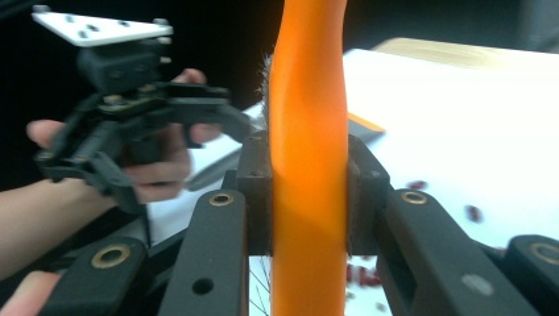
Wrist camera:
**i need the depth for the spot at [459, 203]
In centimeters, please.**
The spot at [459, 203] is at a depth of 25.8 centimeters.

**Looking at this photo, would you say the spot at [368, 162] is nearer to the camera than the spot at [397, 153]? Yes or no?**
yes

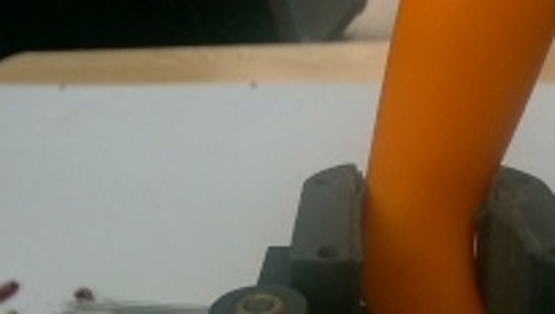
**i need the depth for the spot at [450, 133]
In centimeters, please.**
The spot at [450, 133] is at a depth of 8.1 centimeters.

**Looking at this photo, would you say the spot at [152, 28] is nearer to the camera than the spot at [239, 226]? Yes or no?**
no

